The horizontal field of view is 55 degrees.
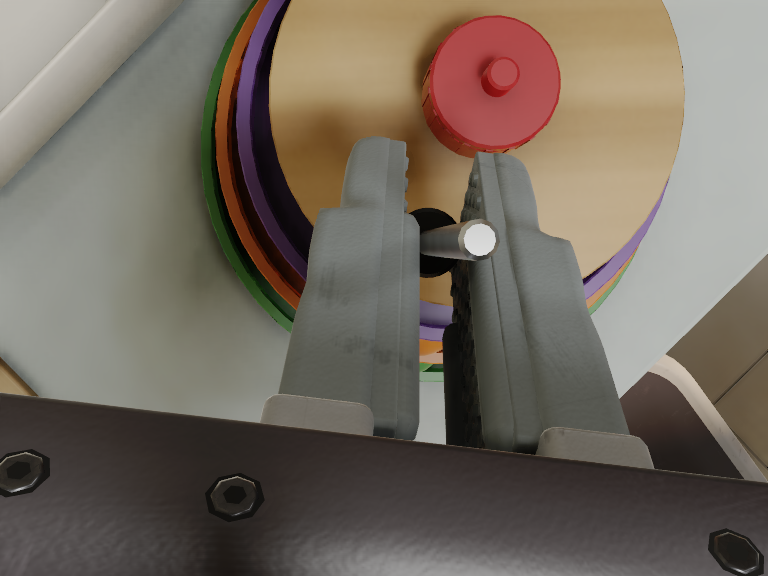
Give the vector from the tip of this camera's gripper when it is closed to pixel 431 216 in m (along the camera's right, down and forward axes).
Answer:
(0.000, 0.003, -0.007)

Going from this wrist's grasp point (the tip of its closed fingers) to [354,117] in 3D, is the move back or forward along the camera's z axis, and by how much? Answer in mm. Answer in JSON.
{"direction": "forward", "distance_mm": 56}

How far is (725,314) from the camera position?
3.972ft

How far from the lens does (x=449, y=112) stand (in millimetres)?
187

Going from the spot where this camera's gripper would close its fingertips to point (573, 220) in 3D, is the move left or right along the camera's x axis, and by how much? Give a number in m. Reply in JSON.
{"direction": "right", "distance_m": 0.045}

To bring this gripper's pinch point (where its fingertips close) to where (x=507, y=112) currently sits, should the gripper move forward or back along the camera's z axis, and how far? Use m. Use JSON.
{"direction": "forward", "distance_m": 0.036}

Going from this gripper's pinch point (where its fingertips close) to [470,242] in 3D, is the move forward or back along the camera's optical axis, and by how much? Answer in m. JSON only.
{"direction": "back", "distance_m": 0.066}

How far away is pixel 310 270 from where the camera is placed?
0.105 m

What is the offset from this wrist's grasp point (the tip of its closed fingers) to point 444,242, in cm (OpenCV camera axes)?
(-0.1, 1.1, -5.2)

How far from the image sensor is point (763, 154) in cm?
36.6

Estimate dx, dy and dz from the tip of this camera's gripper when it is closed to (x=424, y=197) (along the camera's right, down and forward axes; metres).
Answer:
(0.002, -0.009, 0.058)

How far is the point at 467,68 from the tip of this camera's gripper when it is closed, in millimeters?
53

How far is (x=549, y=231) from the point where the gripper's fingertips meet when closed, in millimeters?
71

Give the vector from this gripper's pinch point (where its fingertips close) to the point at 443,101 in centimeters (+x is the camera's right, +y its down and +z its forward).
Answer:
(0.6, -3.0, 3.5)

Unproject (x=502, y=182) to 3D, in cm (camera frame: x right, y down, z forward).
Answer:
(2.2, -1.9, 13.3)

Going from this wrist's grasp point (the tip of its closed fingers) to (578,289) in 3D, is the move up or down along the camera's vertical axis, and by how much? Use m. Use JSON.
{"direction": "down", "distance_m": 0.017}

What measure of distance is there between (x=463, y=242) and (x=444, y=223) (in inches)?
2.33

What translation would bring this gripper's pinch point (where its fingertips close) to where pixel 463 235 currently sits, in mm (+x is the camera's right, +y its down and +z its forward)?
(0, 11, -66)
